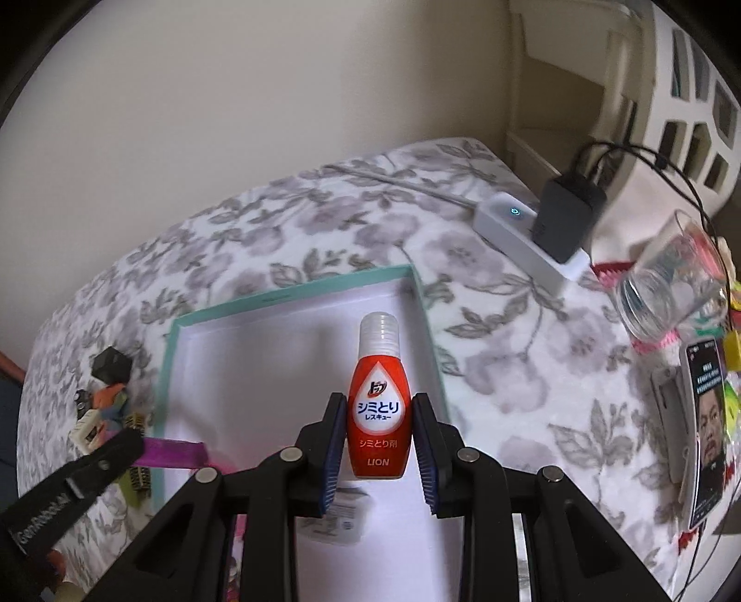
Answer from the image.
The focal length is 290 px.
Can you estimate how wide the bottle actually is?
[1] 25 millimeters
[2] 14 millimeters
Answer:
[1] 25 millimeters
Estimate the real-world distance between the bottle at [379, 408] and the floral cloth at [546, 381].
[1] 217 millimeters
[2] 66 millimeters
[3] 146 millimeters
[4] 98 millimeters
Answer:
[3] 146 millimeters
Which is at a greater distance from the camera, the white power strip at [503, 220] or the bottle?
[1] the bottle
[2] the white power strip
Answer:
[2] the white power strip
